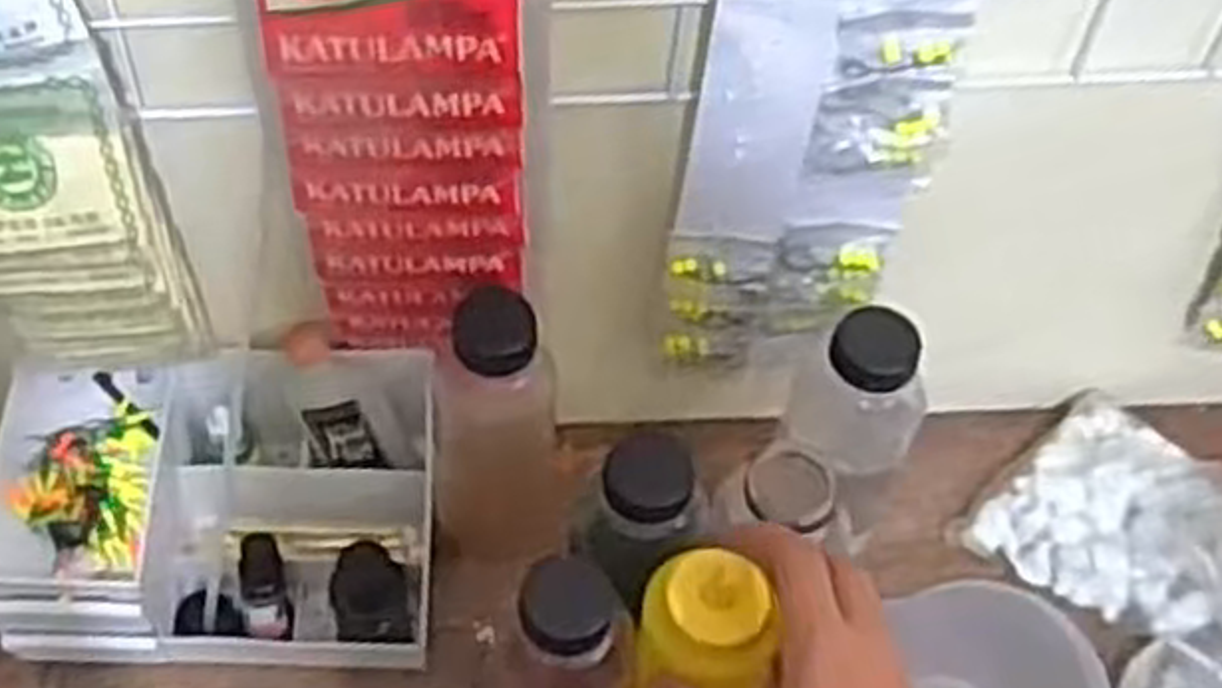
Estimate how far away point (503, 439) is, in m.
0.745
